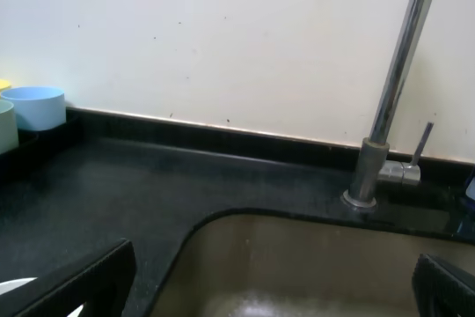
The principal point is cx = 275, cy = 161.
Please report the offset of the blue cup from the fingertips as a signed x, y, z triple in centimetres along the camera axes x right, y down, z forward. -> (-32.4, -10.6, 29.3)
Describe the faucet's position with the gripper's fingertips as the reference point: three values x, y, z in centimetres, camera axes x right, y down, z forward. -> (11.7, -2.1, 23.7)
